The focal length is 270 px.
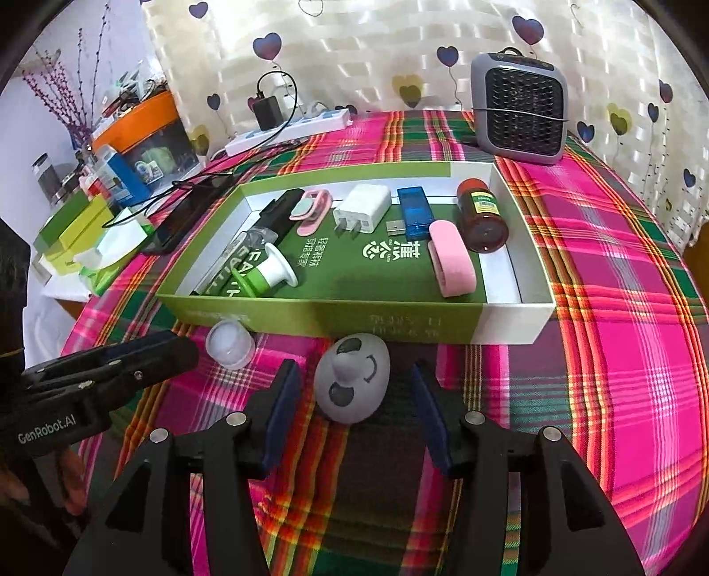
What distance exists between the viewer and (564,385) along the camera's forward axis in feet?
0.34

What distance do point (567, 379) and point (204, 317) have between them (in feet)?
0.72

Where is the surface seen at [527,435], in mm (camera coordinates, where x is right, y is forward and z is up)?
(55, 65, -44)

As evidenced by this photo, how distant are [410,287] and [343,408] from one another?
0.276ft

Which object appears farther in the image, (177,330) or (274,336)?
(177,330)

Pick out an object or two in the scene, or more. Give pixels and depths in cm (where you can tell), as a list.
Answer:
- brown bottle (481,215): 14.7 cm
- blue USB stick (412,211): 18.5 cm
- plaid tablecloth (621,310)
- pink clip (452,259): 13.9 cm
- white charger (361,208): 18.9 cm
- green box (355,317): 12.7 cm

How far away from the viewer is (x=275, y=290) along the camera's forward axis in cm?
18.0

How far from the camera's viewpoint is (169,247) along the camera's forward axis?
0.26 meters

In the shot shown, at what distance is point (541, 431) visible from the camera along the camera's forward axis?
0.203 ft

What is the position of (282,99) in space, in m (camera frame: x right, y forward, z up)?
(-0.151, 0.457, 0.422)

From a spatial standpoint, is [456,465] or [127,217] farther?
[127,217]

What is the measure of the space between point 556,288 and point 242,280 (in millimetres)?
196

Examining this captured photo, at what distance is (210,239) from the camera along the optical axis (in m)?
0.21

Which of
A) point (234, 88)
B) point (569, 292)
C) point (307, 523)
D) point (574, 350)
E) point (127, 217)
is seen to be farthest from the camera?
point (234, 88)

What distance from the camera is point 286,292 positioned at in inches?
7.00

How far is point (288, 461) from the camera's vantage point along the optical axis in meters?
0.11

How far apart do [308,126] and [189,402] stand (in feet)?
1.50

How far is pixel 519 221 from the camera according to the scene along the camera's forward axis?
13.8 centimetres
